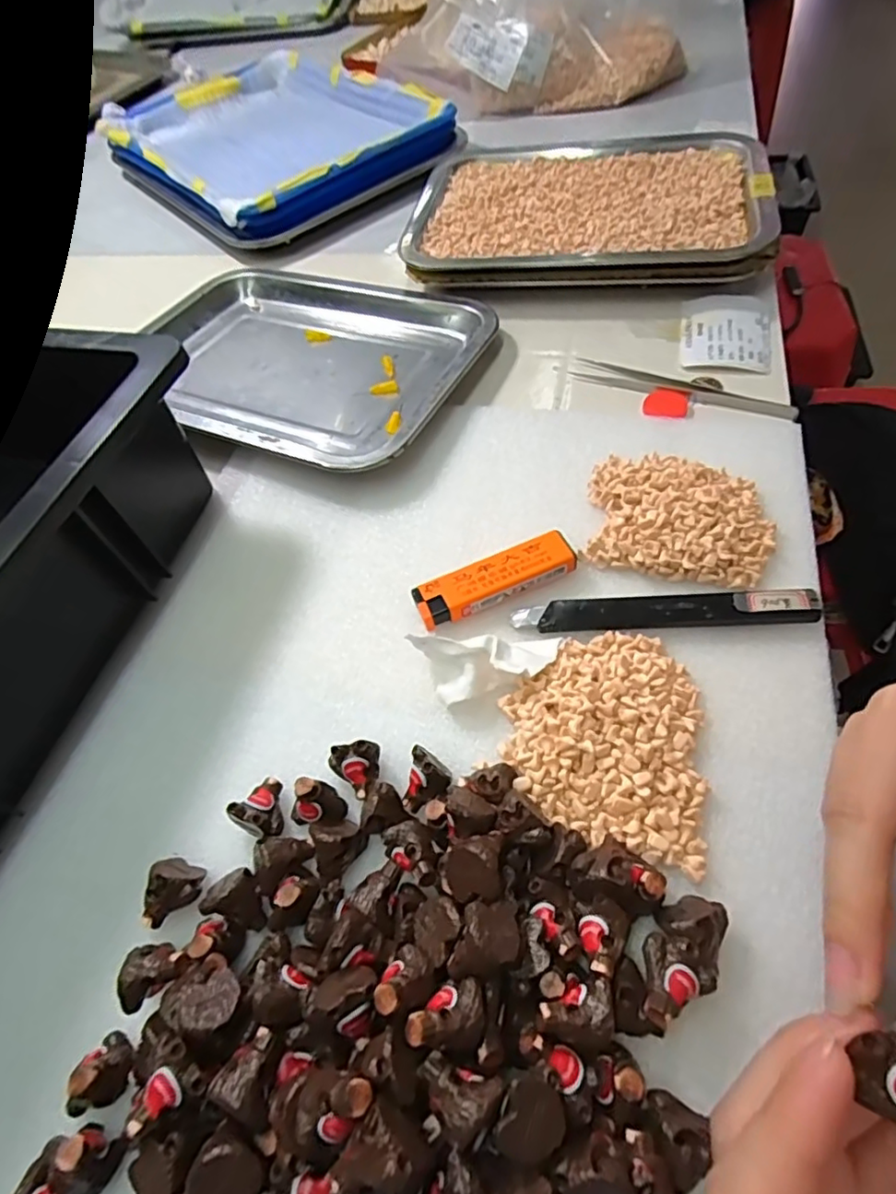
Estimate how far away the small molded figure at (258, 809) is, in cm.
24.0
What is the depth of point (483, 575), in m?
0.285
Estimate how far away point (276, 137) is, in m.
0.587
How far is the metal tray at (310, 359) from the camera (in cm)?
41.6
